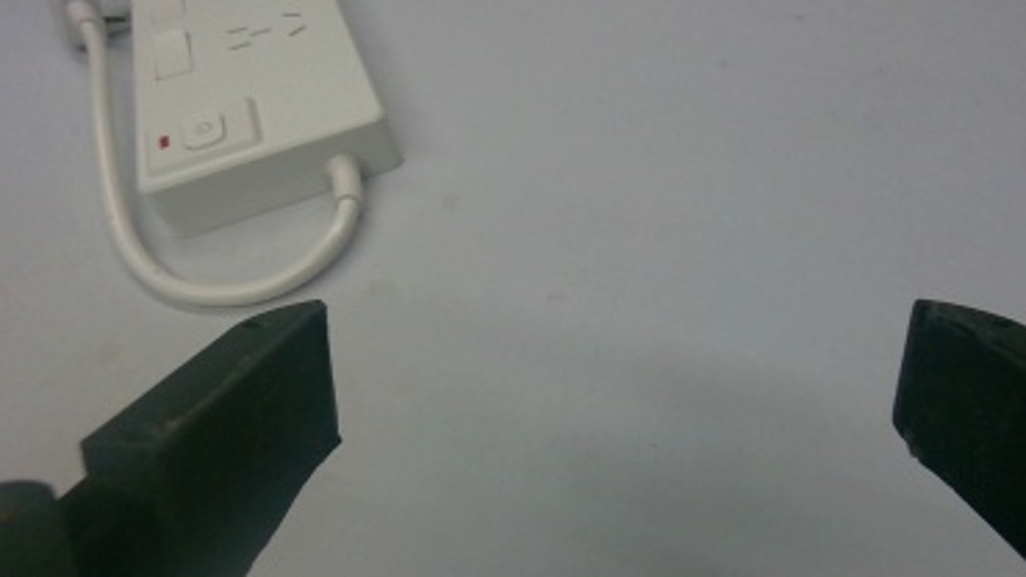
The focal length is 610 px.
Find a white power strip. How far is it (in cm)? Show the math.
Position in the image: (256, 98)
Endpoints: (138, 93), (371, 88)
Size in the image = √((371 - 138)² + (93 - 88)²) = 233 px
True size ≈ 9.2 cm
Distance = focal length · true size / size in the image = 610 · 9.2 / 233 = 24.1 cm
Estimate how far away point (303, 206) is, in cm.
22.5
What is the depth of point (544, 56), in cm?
27.2
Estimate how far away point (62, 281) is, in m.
0.211
